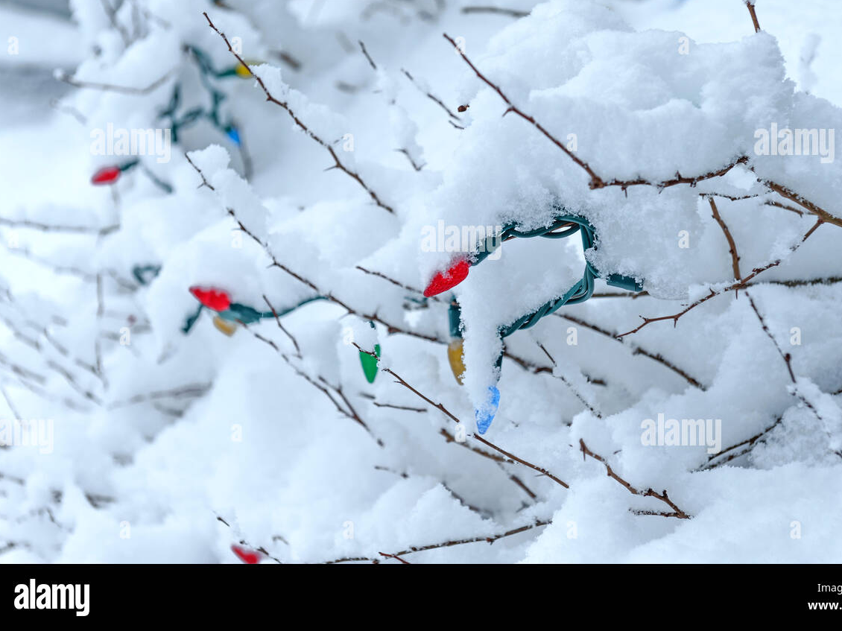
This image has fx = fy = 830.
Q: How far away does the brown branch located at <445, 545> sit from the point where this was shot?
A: About 48.9 cm.
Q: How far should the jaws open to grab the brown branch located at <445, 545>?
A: About 0.4 cm.
